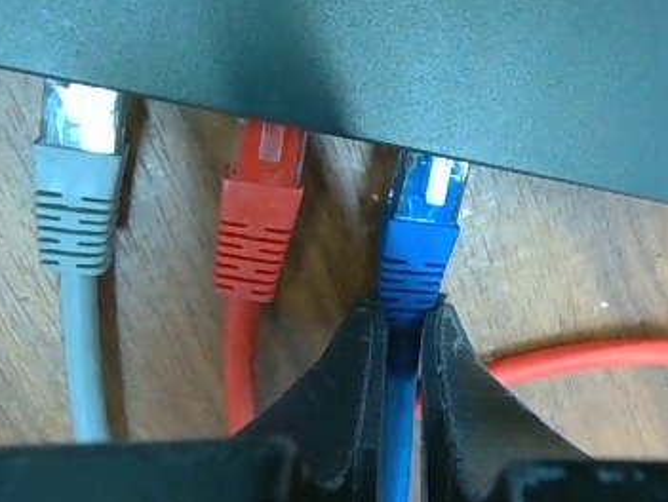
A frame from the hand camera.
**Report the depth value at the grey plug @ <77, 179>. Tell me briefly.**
The grey plug @ <77, 179> lies at roughly 5.0 inches from the camera.

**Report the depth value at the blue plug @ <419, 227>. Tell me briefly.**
The blue plug @ <419, 227> lies at roughly 5.1 inches from the camera.

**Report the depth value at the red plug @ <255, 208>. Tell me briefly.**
The red plug @ <255, 208> lies at roughly 5.2 inches from the camera.

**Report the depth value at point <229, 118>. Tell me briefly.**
Point <229, 118> lies at roughly 5.4 inches from the camera.

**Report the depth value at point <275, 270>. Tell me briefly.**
Point <275, 270> lies at roughly 5.4 inches from the camera.

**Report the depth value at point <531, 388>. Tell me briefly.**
Point <531, 388> lies at roughly 6.5 inches from the camera.

